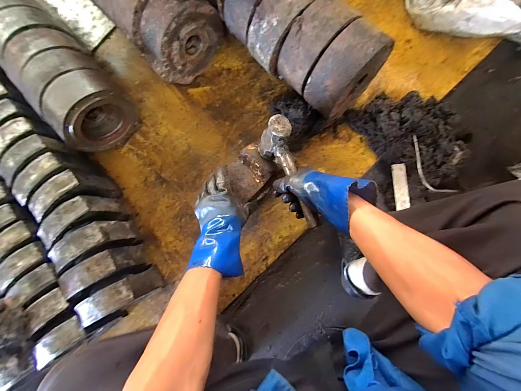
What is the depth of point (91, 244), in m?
0.691
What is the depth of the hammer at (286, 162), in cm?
49.6
